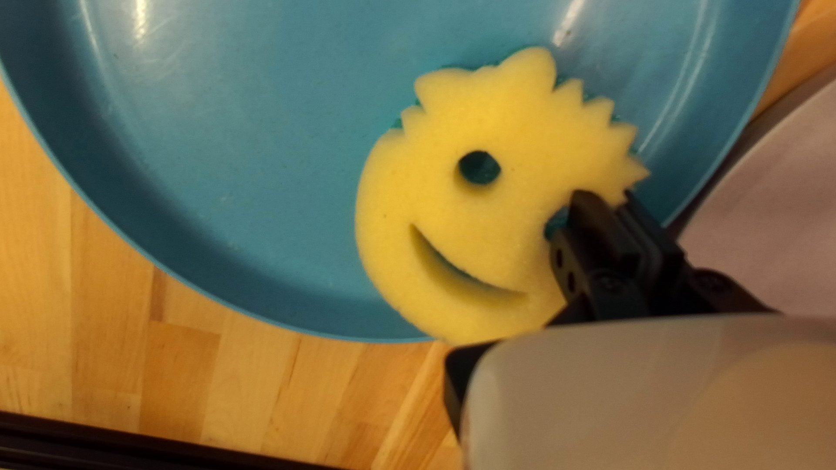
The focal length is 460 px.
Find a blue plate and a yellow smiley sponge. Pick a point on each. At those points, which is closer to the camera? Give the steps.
Blue plate: pixel (210, 106), depth: about 17.4 cm
Yellow smiley sponge: pixel (503, 142), depth: about 14.7 cm
Comparison: 14.7 < 17.4
Closer: yellow smiley sponge
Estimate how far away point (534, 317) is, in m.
0.164
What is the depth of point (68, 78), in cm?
16.1
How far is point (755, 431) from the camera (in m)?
0.061
